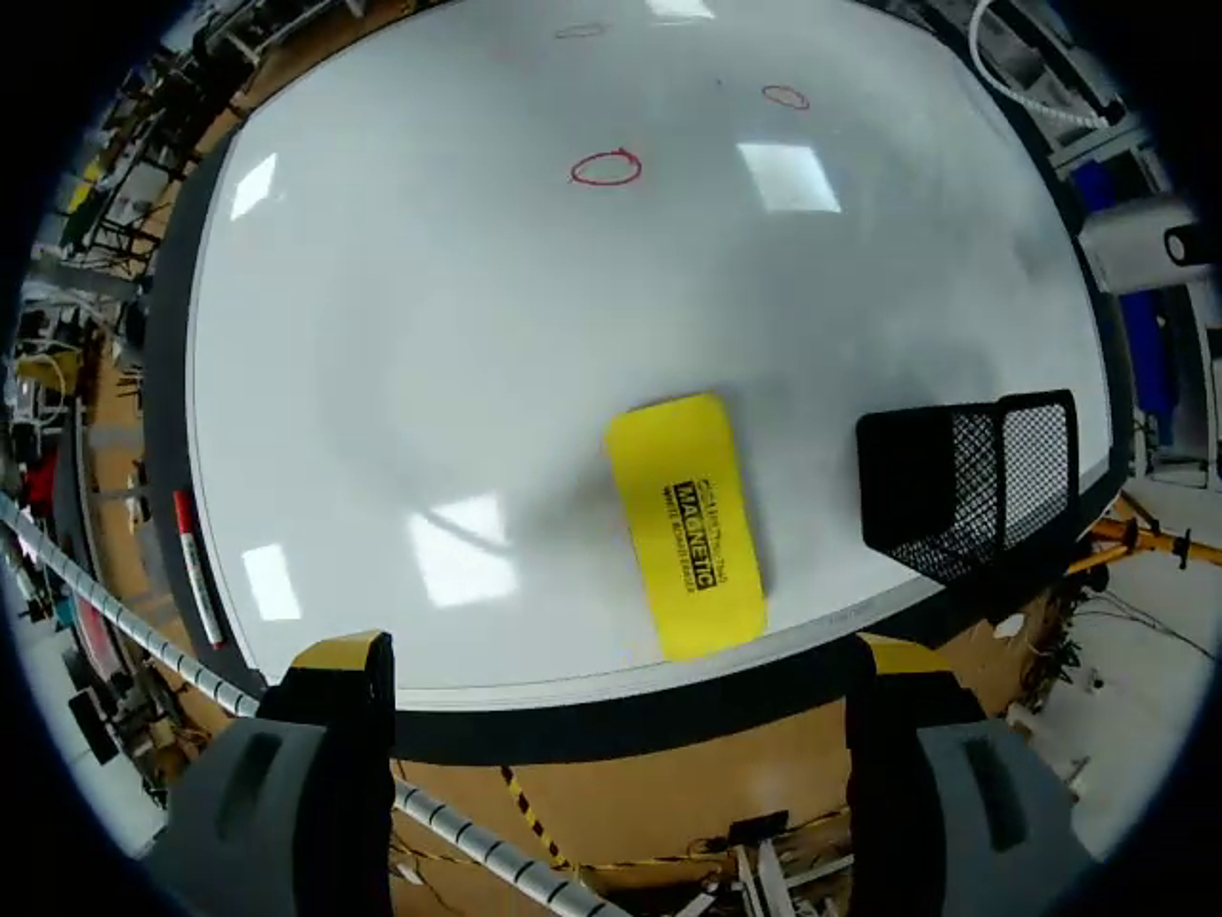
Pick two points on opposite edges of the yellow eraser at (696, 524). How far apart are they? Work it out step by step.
True size ≈ 4.7 cm
Edges: (634, 542), (744, 511)
Apparent size = sqrt((744 - 634)^2 + (542 - 511)^2) = 114 px
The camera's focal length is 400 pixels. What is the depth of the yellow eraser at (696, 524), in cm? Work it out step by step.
Distance from the camera = focal length * true size / apparent size = 400 * 4.7 / 114 = 16.5 cm
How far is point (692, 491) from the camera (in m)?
0.157
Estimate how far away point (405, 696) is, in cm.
19.2
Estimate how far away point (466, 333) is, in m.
0.178
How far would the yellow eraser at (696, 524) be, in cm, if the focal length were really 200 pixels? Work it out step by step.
Distance from the camera = focal length * true size / apparent size = 200 * 4.7 / 114 = 8.2 cm
